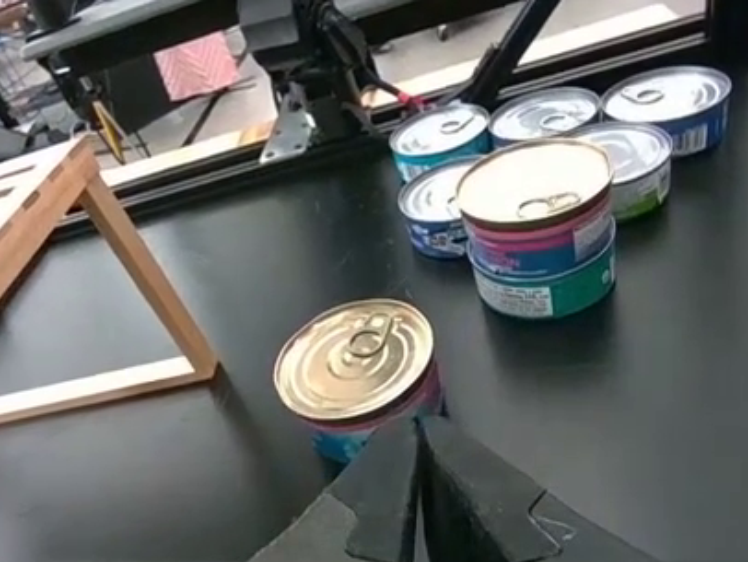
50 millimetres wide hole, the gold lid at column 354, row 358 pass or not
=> no
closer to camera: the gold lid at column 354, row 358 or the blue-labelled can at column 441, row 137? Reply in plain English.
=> I'd say the gold lid.
